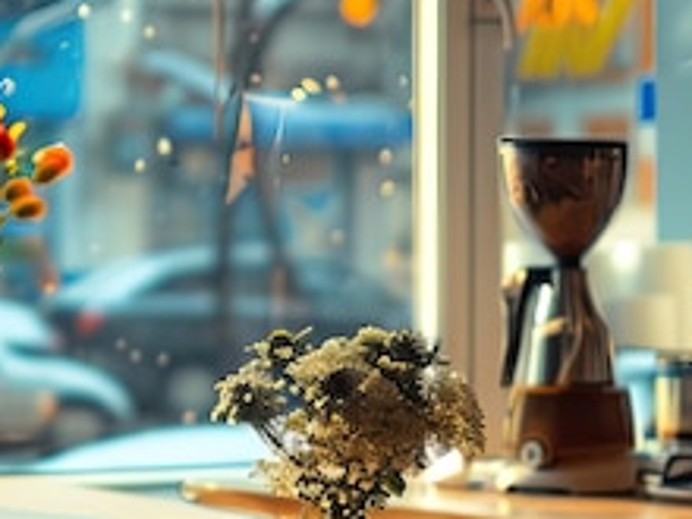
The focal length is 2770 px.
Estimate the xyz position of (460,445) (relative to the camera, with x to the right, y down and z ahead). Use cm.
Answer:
(10, 15, 231)

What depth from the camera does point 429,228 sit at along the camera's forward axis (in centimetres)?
457

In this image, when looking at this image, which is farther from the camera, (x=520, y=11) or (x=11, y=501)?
(x=520, y=11)

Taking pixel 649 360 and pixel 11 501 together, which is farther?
pixel 649 360

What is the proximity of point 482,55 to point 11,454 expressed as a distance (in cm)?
104

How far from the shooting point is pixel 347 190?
452cm

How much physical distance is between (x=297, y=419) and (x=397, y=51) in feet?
7.65

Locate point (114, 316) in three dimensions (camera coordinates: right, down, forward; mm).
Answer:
(-358, 88, 4279)

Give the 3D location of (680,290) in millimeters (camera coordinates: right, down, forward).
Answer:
(550, 52, 4565)

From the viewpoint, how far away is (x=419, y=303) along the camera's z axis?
15.1ft

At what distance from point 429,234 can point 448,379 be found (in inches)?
88.8

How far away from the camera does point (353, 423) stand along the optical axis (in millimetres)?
2265

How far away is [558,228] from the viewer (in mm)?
3877

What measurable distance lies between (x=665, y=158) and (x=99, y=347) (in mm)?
1173

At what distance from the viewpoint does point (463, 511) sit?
11.8 ft

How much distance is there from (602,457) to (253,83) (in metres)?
0.97

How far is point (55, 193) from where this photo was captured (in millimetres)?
4229

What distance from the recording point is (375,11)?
4.55 m

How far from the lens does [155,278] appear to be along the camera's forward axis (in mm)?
4317

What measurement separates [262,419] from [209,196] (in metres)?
2.06
